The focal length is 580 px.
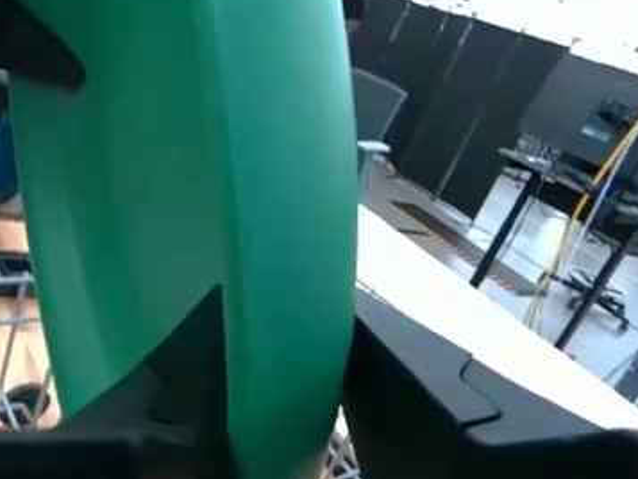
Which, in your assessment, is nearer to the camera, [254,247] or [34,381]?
[254,247]

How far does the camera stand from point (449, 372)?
0.07 metres

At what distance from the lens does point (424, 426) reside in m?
0.07

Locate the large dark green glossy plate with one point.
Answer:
(192, 140)

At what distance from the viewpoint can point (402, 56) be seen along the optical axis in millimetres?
5020

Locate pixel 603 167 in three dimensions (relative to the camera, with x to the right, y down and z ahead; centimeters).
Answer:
(113.3, -29.7, 251.3)

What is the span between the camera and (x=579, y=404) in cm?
105.7

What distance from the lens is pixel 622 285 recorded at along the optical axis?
4.24 m

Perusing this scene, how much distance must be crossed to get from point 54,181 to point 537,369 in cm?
104.7

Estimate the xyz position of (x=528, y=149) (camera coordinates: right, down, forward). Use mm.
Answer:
(961, -426, 2858)

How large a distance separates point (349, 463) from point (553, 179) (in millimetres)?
2298

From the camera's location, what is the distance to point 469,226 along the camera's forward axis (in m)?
4.97

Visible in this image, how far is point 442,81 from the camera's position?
491.8 cm

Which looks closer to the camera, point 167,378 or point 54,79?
point 167,378

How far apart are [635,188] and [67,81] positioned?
2.60 metres

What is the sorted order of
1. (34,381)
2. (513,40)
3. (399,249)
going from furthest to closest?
(513,40) > (399,249) > (34,381)

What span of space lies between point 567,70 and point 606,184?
67.5cm

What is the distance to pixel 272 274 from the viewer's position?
68mm
